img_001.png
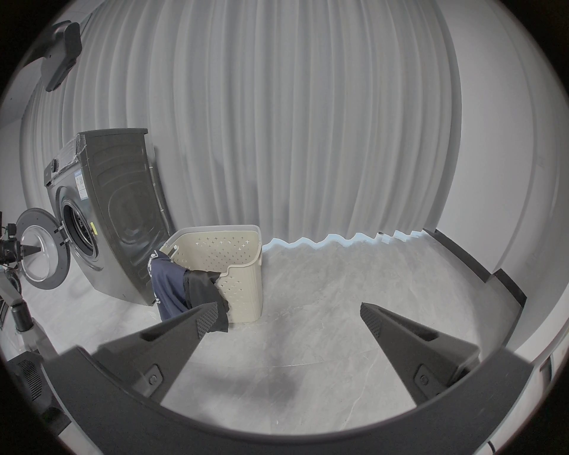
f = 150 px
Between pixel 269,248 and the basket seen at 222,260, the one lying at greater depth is pixel 269,248.
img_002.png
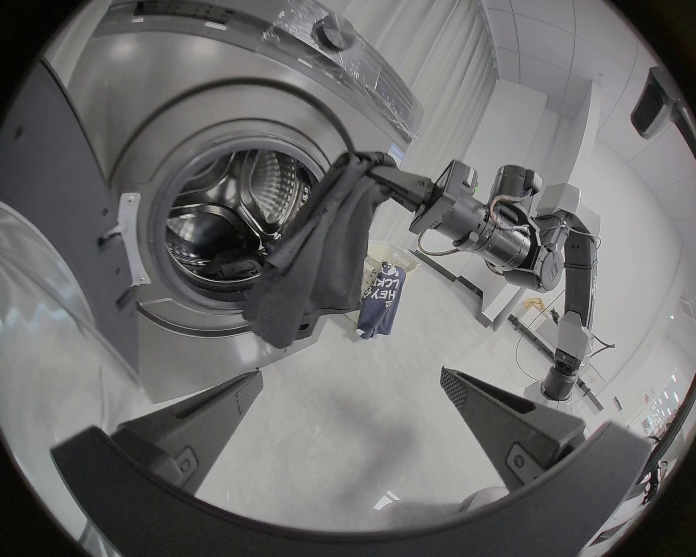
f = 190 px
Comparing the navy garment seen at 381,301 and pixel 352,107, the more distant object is the navy garment seen at 381,301.
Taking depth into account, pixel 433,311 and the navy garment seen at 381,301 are 84.7 cm apart.
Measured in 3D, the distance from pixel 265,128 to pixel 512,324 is 306.1 cm.
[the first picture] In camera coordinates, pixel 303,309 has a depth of 66.2 cm.
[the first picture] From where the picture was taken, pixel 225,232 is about 63.3 cm away.
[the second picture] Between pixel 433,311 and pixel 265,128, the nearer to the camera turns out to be pixel 265,128.
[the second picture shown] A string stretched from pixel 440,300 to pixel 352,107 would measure 170.7 cm.
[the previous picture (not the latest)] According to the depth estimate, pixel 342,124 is 73.1 cm from the camera.
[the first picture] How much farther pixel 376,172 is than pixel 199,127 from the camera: 19.0 cm.
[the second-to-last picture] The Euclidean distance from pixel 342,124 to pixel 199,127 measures 80.7 cm.
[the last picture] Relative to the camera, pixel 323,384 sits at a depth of 59.3 cm.
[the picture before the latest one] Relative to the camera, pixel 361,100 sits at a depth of 65.7 cm.
